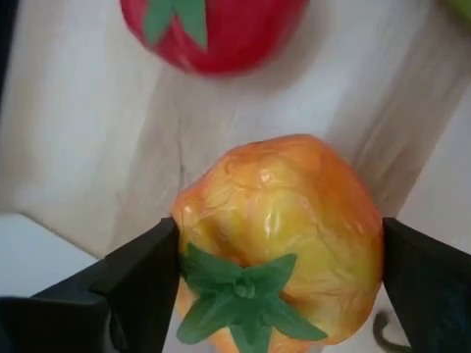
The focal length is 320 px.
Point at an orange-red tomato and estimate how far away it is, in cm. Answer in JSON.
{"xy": [279, 202], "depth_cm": 9.0}
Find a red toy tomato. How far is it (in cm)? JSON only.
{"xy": [213, 37], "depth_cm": 10.2}
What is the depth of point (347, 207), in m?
0.094
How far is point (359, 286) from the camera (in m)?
0.092
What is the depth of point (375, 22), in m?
0.132
